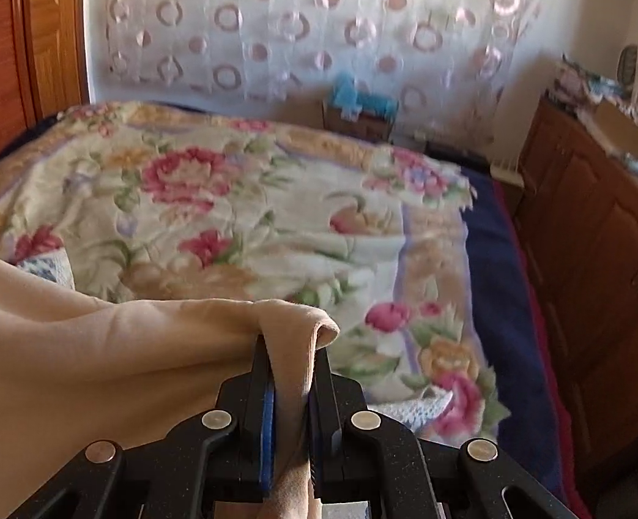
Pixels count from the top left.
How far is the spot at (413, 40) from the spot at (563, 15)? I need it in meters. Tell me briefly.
The 3D distance between the spot at (413, 40) and the spot at (563, 15) comes to 0.81 m.
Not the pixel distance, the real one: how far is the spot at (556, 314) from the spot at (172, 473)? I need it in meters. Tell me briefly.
From the spot at (556, 314) to the spot at (172, 473) it is 1.59 m.
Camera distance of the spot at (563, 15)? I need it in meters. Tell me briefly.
The estimated depth of the spot at (563, 15) from the camera is 1.25 m.
